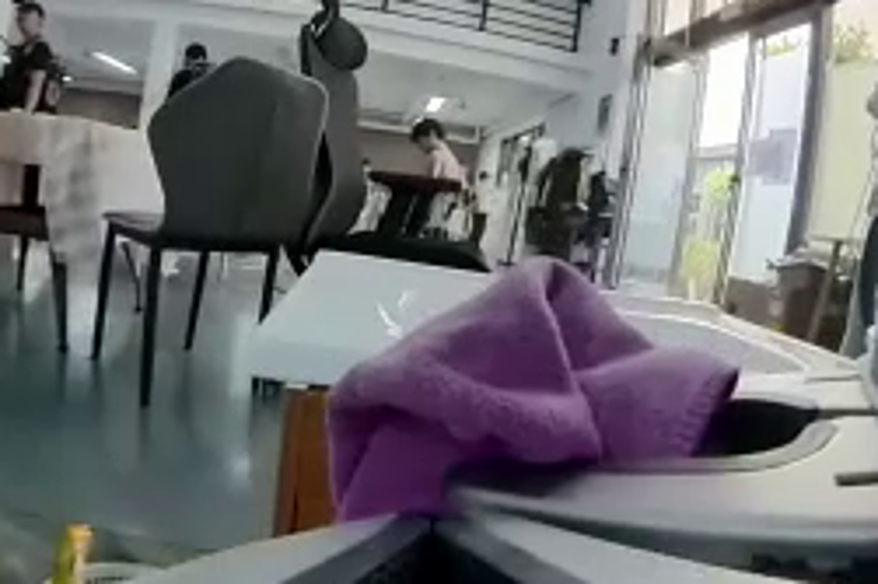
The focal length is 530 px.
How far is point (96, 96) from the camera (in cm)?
569.6
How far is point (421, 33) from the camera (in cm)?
609.3
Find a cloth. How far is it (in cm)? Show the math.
Position in the image: (536, 372)
Opposite edges: (500, 274), (542, 462)
Size in pixels = sqrt((542 - 500)^2 + (462 - 274)^2) = 193 px
Physical size ≈ 4.6 cm
Depth = focal length * physical size / size in pixels = 530 * 4.6 / 193 = 12.6 cm
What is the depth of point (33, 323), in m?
1.493
